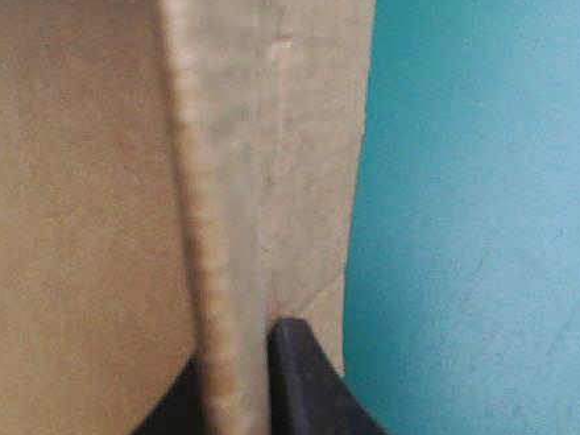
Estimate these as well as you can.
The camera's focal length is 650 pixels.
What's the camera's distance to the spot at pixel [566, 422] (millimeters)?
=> Depth: 320 mm.
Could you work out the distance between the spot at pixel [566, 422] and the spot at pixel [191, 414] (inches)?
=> Around 11.1 in.
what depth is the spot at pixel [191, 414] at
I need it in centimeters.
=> 8.6 cm from the camera.
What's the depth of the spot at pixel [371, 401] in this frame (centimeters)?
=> Looks like 33.8 cm.
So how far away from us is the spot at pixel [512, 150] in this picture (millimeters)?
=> It's about 367 mm away.
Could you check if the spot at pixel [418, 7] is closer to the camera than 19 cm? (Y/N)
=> N
